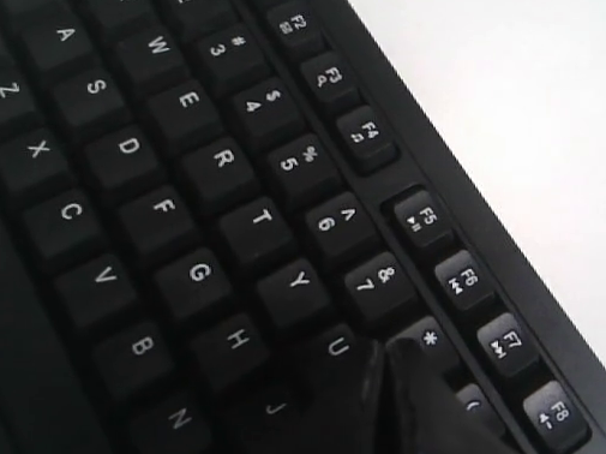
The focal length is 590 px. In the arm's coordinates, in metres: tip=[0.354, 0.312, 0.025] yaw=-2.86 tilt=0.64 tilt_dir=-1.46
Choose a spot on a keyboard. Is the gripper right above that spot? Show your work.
Keyboard: pixel (232, 199)
Spot straight below the gripper: (372, 413)
Gap right in the picture ≈ -0.036 m
Gap up in the picture ≈ 0.052 m
Picture right, in the arm's axes = (cos(yaw), sin(yaw)) = (cos(-2.86), sin(-2.86)) = (-0.961, -0.278)
Picture up, in the arm's axes = (-sin(yaw), cos(yaw)) = (0.278, -0.961)
Move = gap right × picture right + gap up × picture up = -0.036 × (-0.961, -0.278) + 0.052 × (0.278, -0.961) = (0.049, -0.040) m
New position = tip + move = (0.354, 0.312) + (0.049, -0.040) = (0.403, 0.272) m
Length of the move = √(0.049² + (-0.040)²) = 0.063 m
Lined up (within 0.02 m)? 0.063 ≥ 0.02, so no
